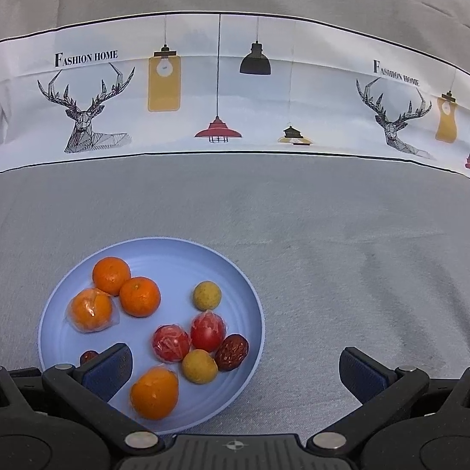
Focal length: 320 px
is the blue plate at <178, 265> down or up from the small yellow round fruit at <200, 369> in the photo? one word answer
up
Assess: is the small yellow round fruit at <200, 369> too wide for a finger spread of 0.016 meters? True or false?
true
When the orange fruit at <110, 272> is moved to the small yellow round fruit at <200, 369>, is the motion up or down in the image?
down
Moving the small yellow round fruit at <200, 369> toward the orange fruit at <110, 272>: is that a move to the left or to the right in this view?
left
